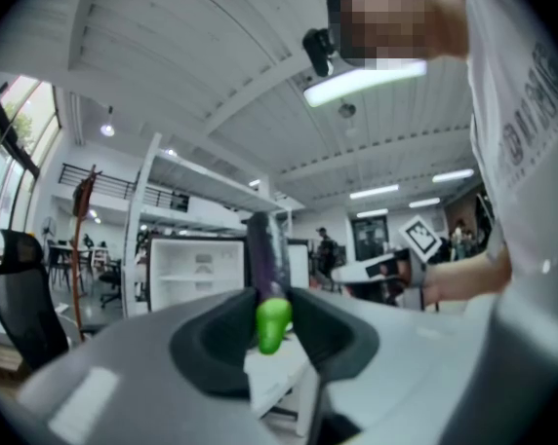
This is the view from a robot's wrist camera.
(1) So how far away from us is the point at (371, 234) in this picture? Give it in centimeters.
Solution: 485 cm.
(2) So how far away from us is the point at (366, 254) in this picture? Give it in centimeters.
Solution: 479 cm.
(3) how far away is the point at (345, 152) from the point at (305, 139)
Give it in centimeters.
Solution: 84 cm.
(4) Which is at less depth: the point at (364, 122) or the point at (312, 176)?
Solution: The point at (364, 122).
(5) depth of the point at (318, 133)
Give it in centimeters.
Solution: 197 cm.
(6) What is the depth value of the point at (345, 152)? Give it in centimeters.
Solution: 238 cm.
